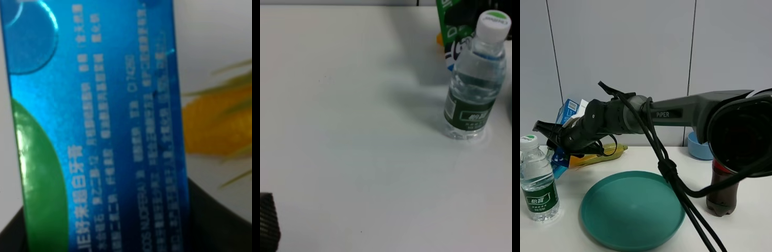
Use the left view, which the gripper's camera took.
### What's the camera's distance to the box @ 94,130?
2.9 in.

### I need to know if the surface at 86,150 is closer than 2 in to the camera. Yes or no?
No.

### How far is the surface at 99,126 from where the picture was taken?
2.9 in.

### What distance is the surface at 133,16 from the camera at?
2.9 in.

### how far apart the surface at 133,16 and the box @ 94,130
1.3 in.

